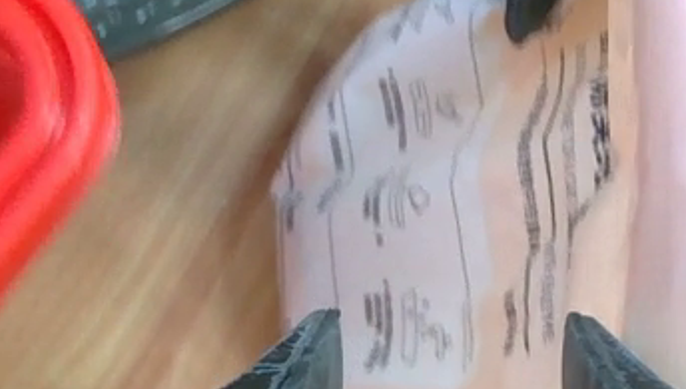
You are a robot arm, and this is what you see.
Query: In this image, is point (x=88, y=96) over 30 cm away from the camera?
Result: No
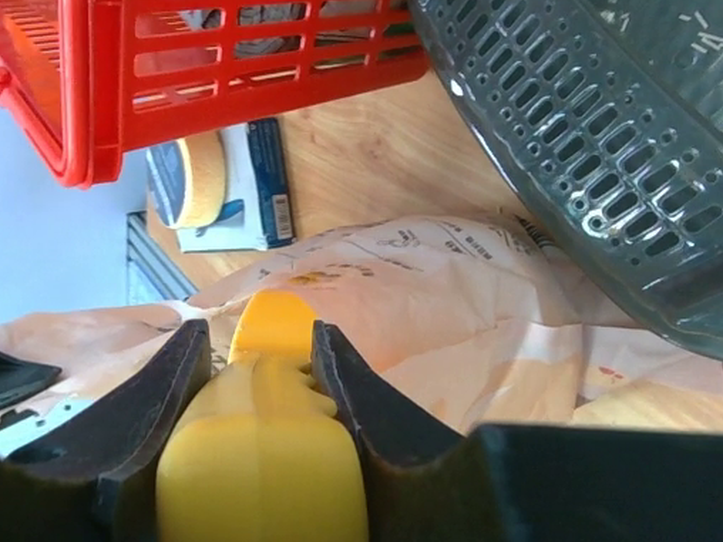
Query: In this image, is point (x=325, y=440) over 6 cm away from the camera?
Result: Yes
